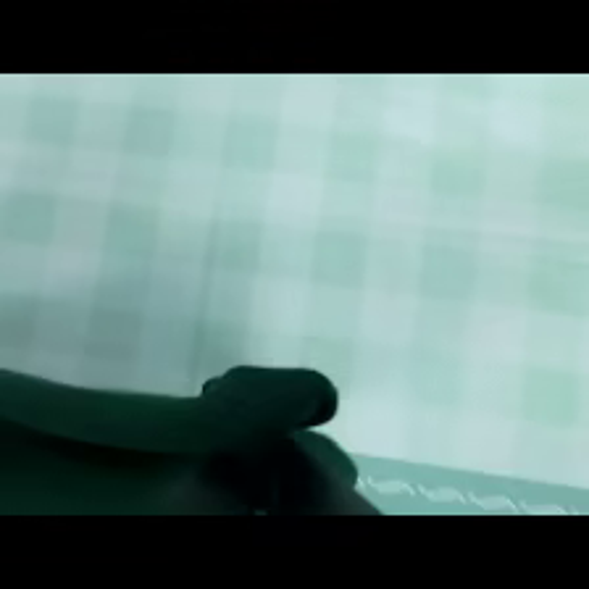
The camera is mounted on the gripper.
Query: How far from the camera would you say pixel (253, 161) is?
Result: 18.8 inches
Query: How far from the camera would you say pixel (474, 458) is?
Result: 17.2 inches
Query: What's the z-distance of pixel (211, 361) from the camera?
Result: 18.0 inches
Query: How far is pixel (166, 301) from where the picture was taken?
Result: 18.4 inches
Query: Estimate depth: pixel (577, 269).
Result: 17.8 inches
